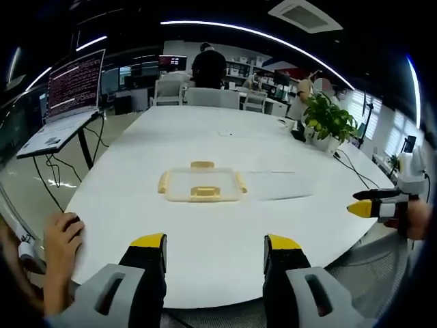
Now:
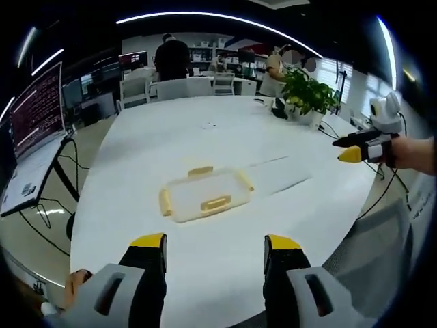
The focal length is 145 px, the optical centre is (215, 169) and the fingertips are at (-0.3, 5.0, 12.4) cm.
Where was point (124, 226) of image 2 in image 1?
[123, 195]
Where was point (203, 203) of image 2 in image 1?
[193, 188]
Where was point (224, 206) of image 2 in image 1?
[214, 197]
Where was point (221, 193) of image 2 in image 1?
[215, 187]
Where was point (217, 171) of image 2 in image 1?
[218, 169]
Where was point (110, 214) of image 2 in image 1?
[115, 183]
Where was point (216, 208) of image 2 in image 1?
[205, 197]
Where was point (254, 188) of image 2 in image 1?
[247, 190]
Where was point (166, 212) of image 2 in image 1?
[161, 190]
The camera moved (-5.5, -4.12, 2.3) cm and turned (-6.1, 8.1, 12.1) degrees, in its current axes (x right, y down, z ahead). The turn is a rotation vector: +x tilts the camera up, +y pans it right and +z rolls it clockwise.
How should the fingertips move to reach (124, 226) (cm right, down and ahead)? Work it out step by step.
Match in image 1: (123, 195)
Lens distortion: large, but it has little effect on this depth
With the camera's turn undone = (123, 195) rotated by (6.1, -8.1, -12.1) degrees = (101, 204)
Parallax in x = 101 − 124 = -23 px
Pixels from centre = 101 − 215 = -114 px
Depth = (focal length × move right − pixels from centre × move ahead) ÷ parallax = (145 × (-5.5) − (-114) × 2.3) ÷ (-23) = (-797.5 − (-262.2)) ÷ (-23) = -535.3 ÷ (-23) = 23.3 cm
Right of the camera ≈ -18.3 cm
Down from the camera ≈ 11.5 cm
From the fingertips = (right, down, depth) − fingertips = (-18.3, 11.5, 23.3) − (-0.3, 5.0, 12.4) = (-18.0, 6.5, 10.9) cm
Between the fingers? no
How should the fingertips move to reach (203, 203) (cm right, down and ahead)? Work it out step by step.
Match in image 1: (193, 188)
Lens distortion: small
With the camera's turn undone = (193, 188) rotated by (6.1, -8.1, -12.1) degrees = (175, 179)
Parallax in x = 175 − 203 = -28 px
Pixels from centre = 175 − 215 = -40 px
Depth = (focal length × move right − pixels from centre × move ahead) ÷ parallax = (145 × (-5.5) − (-40) × 2.3) ÷ (-28) = (-797.5 − (-92)) ÷ (-28) = -705.5 ÷ (-28) = 25.2 cm
Right of the camera ≈ -2.1 cm
Down from the camera ≈ 6.1 cm
From the fingertips = (right, down, depth) − fingertips = (-2.1, 6.1, 25.2) − (-0.3, 5.0, 12.4) = (-1.8, 1.1, 12.8) cm
Between the fingers? no
